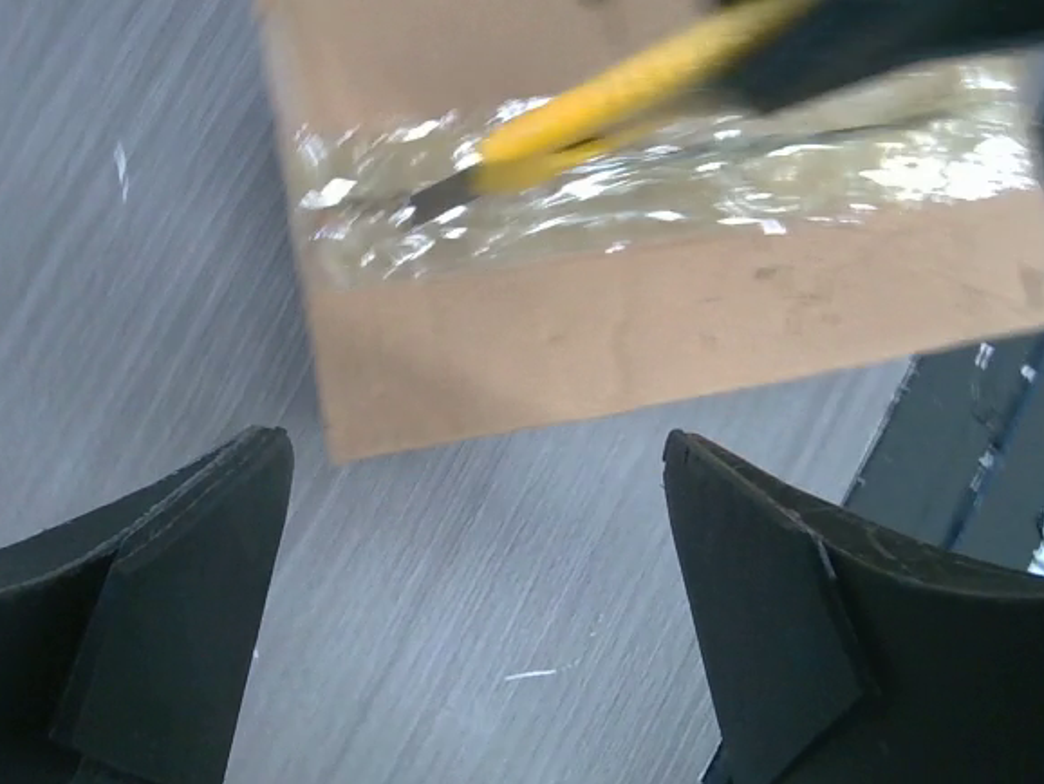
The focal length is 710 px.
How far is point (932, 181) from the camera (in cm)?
24.9
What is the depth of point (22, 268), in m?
0.30
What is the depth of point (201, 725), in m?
0.10
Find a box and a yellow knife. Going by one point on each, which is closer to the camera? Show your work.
Box: at (383, 33), depth ≈ 22.4 cm
Yellow knife: at (604, 114), depth ≈ 12.3 cm
Comparison: 12.3 < 22.4
Closer: yellow knife
